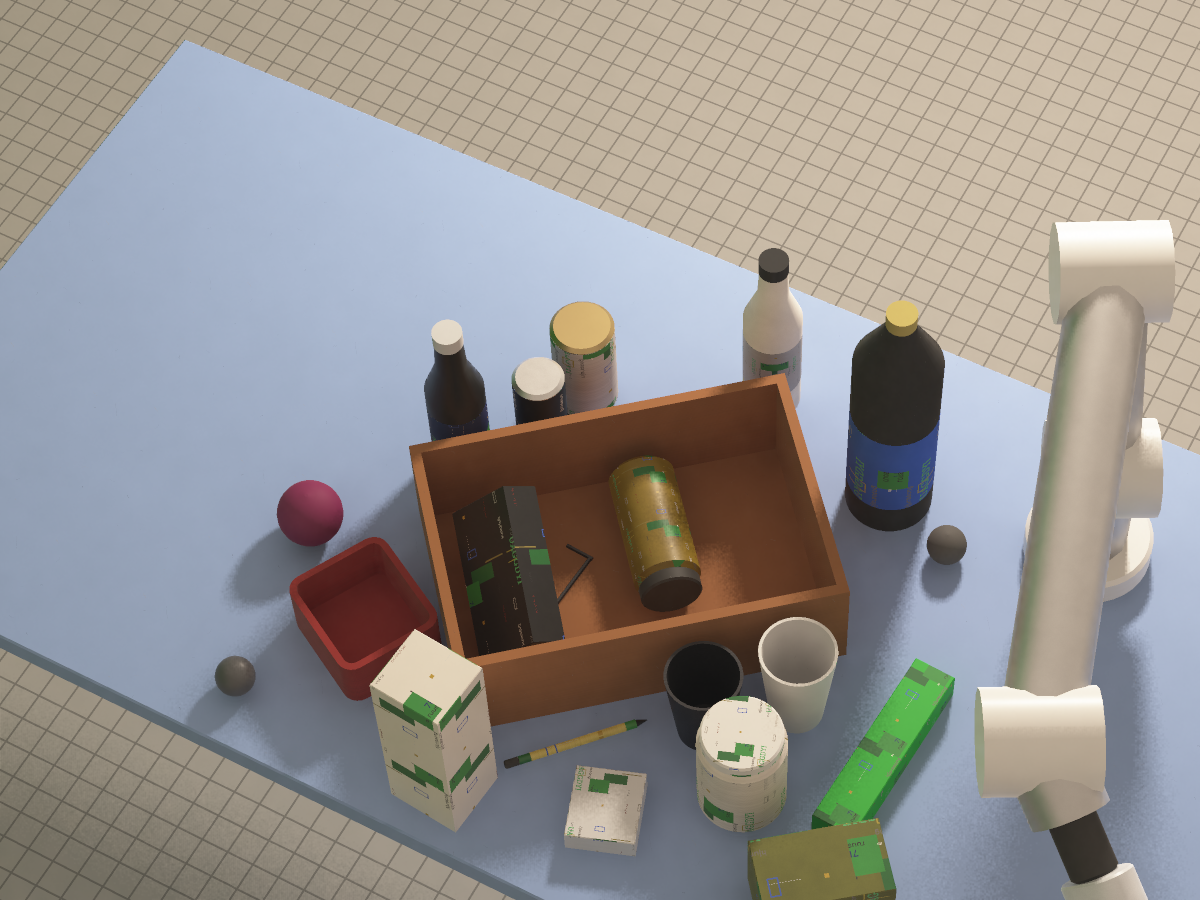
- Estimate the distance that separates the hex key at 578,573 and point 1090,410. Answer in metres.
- ~0.58 m
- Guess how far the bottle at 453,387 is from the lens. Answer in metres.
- ~3.01 m
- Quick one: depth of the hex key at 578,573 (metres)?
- ~3.07 m
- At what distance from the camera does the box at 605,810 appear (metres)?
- ~2.90 m
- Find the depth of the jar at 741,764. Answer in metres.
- ~2.81 m
